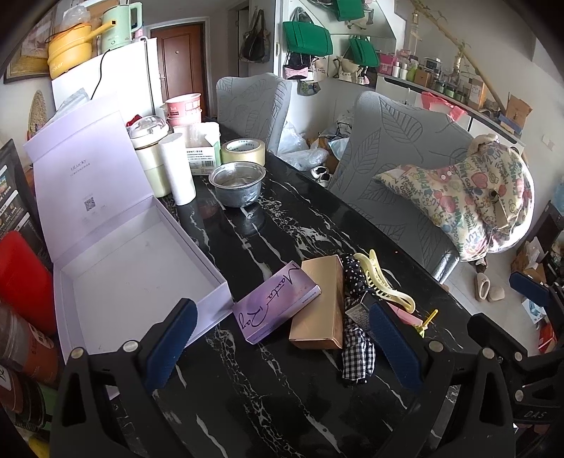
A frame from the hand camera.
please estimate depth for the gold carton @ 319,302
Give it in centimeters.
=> Approximately 20.5 cm.
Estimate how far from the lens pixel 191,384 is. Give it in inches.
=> Approximately 6.9 in.
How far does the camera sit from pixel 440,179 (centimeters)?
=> Approximately 32.4 cm.
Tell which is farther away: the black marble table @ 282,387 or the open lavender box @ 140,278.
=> The open lavender box.
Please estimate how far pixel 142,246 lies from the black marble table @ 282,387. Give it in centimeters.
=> Approximately 28.7 cm.
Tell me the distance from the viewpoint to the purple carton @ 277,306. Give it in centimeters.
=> Approximately 20.5 cm.
